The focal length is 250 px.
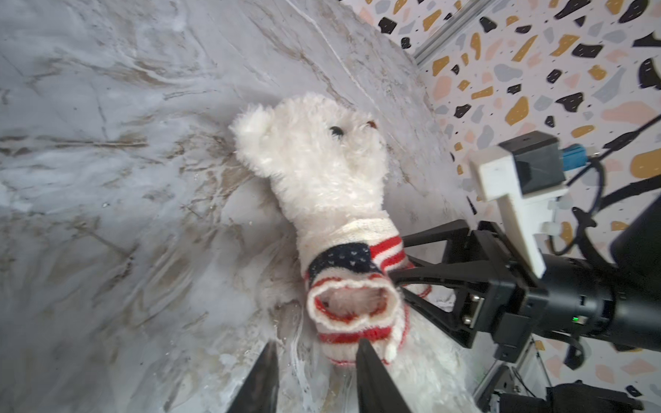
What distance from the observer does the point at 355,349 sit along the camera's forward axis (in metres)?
0.163

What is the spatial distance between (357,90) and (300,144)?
308mm

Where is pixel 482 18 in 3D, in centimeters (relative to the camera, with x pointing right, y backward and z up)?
(39.3, -69.0, 45.7)

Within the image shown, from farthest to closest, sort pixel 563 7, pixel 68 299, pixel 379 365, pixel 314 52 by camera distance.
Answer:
pixel 563 7, pixel 314 52, pixel 68 299, pixel 379 365

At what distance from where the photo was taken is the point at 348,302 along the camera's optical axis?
6.29 inches

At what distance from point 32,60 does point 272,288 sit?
8.90 inches

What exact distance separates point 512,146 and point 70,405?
11.76 inches

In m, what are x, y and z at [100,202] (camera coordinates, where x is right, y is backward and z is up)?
(-0.154, -0.158, 0.002)

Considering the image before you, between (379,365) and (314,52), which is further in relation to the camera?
(314,52)

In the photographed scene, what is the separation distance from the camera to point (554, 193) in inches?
6.72

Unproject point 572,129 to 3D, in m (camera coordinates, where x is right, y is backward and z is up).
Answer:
(0.528, -0.584, 0.157)

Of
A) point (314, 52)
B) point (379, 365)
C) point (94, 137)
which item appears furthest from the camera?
point (314, 52)

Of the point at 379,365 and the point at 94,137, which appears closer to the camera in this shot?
the point at 379,365

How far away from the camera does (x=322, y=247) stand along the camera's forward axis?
184 millimetres

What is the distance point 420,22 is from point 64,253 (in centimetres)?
82.9

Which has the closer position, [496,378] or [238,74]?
[238,74]

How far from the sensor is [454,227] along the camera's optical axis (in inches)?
9.47

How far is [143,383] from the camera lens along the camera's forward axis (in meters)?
0.142

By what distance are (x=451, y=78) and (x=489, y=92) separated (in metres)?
0.112

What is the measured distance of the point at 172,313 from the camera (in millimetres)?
164

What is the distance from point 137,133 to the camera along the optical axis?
0.615 feet

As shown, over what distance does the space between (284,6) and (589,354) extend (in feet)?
2.868

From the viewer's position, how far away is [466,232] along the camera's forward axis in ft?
0.780
